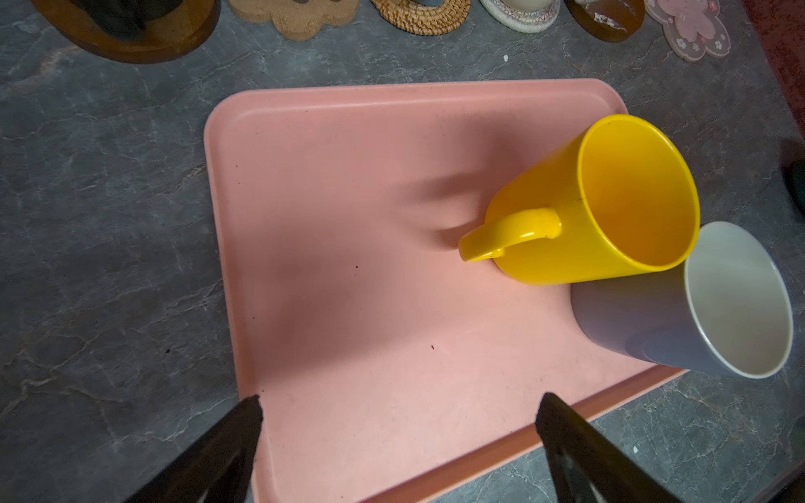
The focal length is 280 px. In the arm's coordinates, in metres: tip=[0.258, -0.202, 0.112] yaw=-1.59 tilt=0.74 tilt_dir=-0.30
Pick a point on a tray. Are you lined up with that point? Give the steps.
Tray: pixel (401, 355)
Spot straight below the gripper: (360, 368)
Error right in the image ≈ 0.029 m
Error up in the image ≈ 0.007 m
Image right, in the arm's axes = (cos(yaw), sin(yaw)) = (cos(-1.59), sin(-1.59)) = (-0.019, -1.000)
Image up, in the arm's axes = (-sin(yaw), cos(yaw)) = (1.000, -0.019)
Move = error right × image right + error up × image up = 0.029 × (-0.019, -1.000) + 0.007 × (1.000, -0.019) = (0.006, -0.029) m
Target = tip + move = (0.258, -0.202) + (0.006, -0.029) = (0.264, -0.231) m
Length of the move = √(0.006² + (-0.029)²) = 0.030 m
Lined up (within 0.02 m)? 0.030 ≥ 0.02, so no
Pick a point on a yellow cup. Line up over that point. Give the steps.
Yellow cup: pixel (560, 224)
Spot straight below the gripper: (360, 368)
Error right in the image ≈ 0.094 m
Error up in the image ≈ 0.074 m
Image right, in the arm's axes = (cos(yaw), sin(yaw)) = (cos(-1.59), sin(-1.59)) = (-0.019, -1.000)
Image up, in the arm's axes = (-sin(yaw), cos(yaw)) = (1.000, -0.019)
Move = error right × image right + error up × image up = 0.094 × (-0.019, -1.000) + 0.074 × (1.000, -0.019) = (0.072, -0.095) m
Target = tip + move = (0.258, -0.202) + (0.072, -0.095) = (0.330, -0.297) m
Length of the move = √(0.072² + (-0.095)²) = 0.119 m
Lined up already (within 0.02 m)? 0.119 ≥ 0.02, so no
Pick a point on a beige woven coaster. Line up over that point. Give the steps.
Beige woven coaster: pixel (415, 18)
Spot straight below the gripper: (360, 368)
Error right in the image ≈ 0.043 m
Error up in the image ≈ 0.277 m
Image right, in the arm's axes = (cos(yaw), sin(yaw)) = (cos(-1.59), sin(-1.59)) = (-0.019, -1.000)
Image up, in the arm's axes = (-sin(yaw), cos(yaw)) = (1.000, -0.019)
Move = error right × image right + error up × image up = 0.043 × (-0.019, -1.000) + 0.277 × (1.000, -0.019) = (0.276, -0.048) m
Target = tip + move = (0.258, -0.202) + (0.276, -0.048) = (0.534, -0.250) m
Length of the move = √(0.276² + (-0.048)²) = 0.280 m
Lined up already (within 0.02 m)? 0.280 ≥ 0.02, so no
